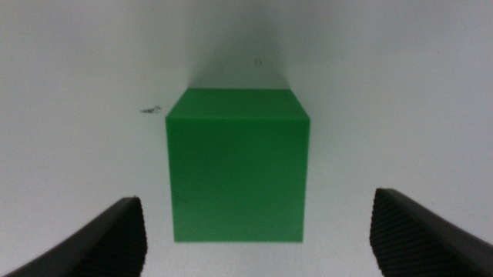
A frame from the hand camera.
> L/R offset to the green cube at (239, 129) from the tips in cm?
0.8 cm to the left.
> If I'm looking through this camera, how far away is the green cube?
Options: 11.3 cm | 6.4 cm
11.3 cm
> For the gripper to line up with the green cube, what vertical move in the gripper's frame is needed?
Options: 3.5 cm up | 3.5 cm down
3.5 cm up
